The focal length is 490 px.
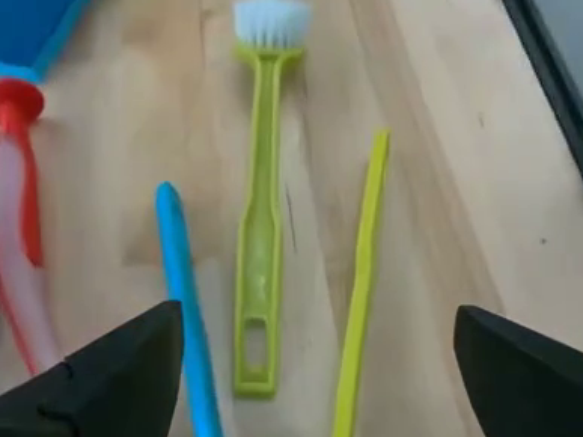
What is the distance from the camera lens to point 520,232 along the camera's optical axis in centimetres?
23.0

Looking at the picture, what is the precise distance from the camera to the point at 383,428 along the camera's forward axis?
0.614 ft

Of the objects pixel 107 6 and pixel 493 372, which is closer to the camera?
pixel 493 372

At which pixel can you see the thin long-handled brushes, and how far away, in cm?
(261, 204), 21.5 cm

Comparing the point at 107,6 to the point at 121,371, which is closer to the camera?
the point at 121,371

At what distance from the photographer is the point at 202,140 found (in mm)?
244

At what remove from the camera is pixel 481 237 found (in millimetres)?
228

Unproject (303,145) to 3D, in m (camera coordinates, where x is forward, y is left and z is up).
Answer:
(0.246, -0.006, 0.036)

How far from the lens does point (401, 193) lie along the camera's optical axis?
236 millimetres

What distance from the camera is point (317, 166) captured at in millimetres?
241

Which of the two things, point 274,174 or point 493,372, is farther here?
point 274,174

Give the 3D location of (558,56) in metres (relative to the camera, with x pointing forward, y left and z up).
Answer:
(0.284, -0.152, 0.092)

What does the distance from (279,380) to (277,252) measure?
0.05m

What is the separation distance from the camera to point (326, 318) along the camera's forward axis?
8.10 inches

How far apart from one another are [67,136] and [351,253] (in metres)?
0.15

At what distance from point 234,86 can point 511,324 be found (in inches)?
8.00

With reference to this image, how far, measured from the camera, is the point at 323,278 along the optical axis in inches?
8.44

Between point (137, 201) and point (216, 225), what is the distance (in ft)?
0.13
